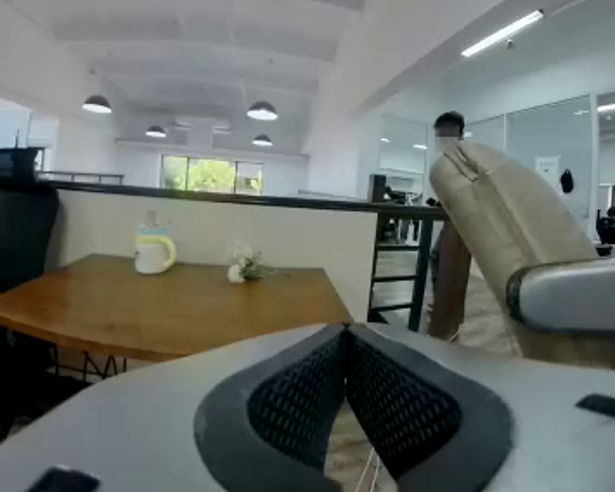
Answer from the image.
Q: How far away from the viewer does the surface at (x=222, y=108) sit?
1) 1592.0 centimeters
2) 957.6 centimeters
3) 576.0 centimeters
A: 3) 576.0 centimeters
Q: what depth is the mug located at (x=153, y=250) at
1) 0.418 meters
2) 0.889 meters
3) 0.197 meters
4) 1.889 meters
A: 2) 0.889 meters
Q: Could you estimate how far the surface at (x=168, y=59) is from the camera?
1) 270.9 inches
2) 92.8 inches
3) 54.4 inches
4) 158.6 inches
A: 4) 158.6 inches
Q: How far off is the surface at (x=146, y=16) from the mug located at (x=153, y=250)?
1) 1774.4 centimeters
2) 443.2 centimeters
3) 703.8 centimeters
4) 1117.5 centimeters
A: 2) 443.2 centimeters
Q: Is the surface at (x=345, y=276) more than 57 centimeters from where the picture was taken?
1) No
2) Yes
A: 2) Yes
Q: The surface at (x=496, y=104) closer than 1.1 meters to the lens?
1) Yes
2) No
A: 2) No
